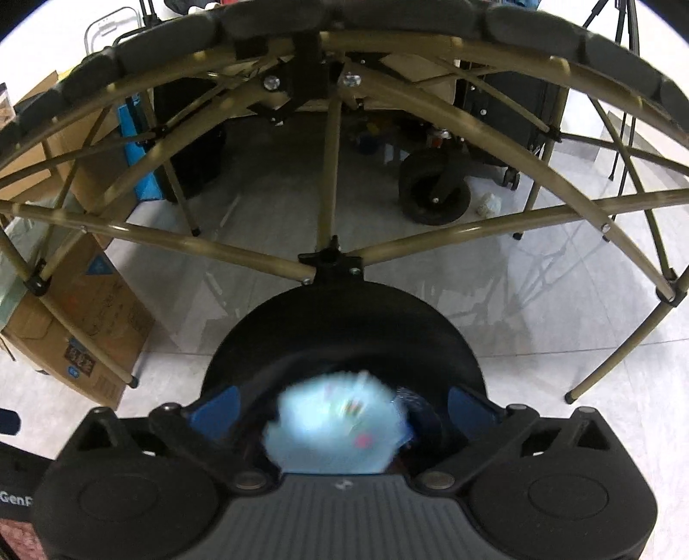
The z-distance from the camera to the spot at pixel (206,115) is 14.4 cm.
The z-distance from the camera to the spot at pixel (99,391) is 44.1 cm.
The z-distance from the camera to the spot at pixel (368,259) is 23.8 cm.
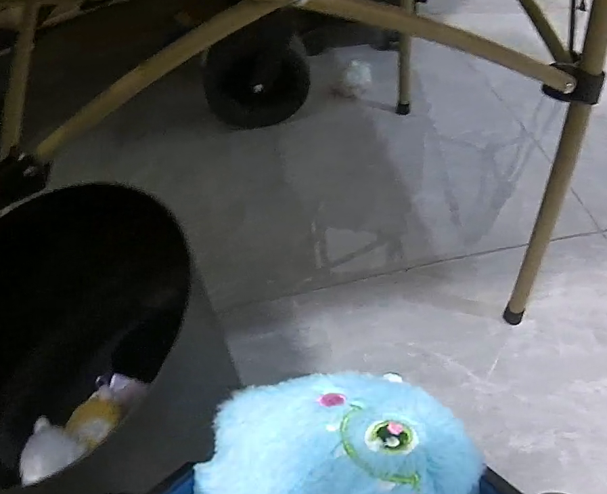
The z-distance from the camera to the spot at pixel (353,291) is 58.7 cm.
The z-distance from the camera to the spot at pixel (81,251) is 37.6 cm.
The z-distance from the camera to the spot at pixel (9,112) is 32.3 cm.
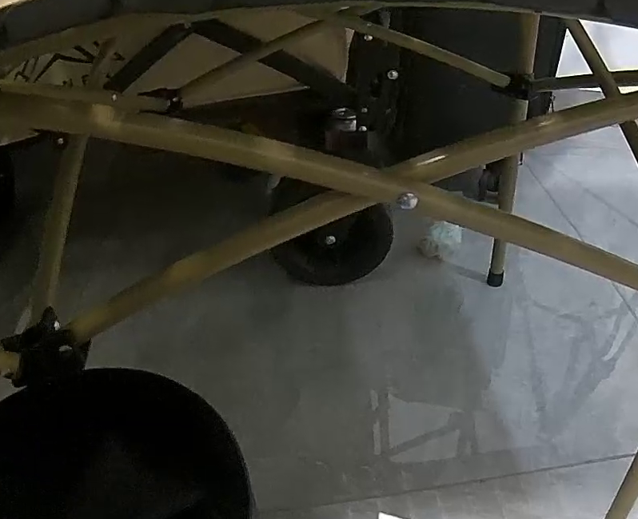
The z-distance from the camera to the spot at pixel (330,351) is 73.3 cm.
The z-distance from the camera to the spot at pixel (546,218) is 97.1 cm.
The z-distance from the camera to the spot at pixel (574,10) is 13.8 cm.
